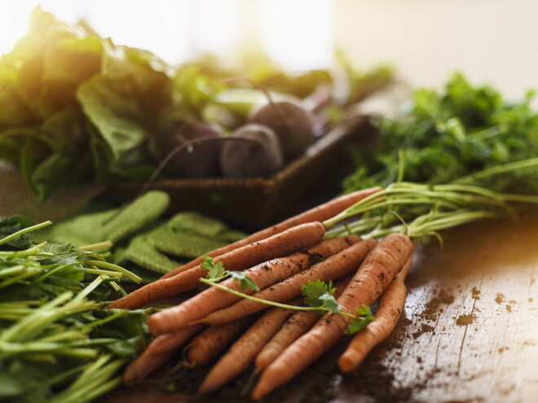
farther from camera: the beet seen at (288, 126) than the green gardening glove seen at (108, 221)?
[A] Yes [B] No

A

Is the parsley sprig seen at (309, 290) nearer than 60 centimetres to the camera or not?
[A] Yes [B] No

A

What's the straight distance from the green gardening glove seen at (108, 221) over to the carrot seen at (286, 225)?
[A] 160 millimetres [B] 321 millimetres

A

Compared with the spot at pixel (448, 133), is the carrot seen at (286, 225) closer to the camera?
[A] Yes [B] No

A

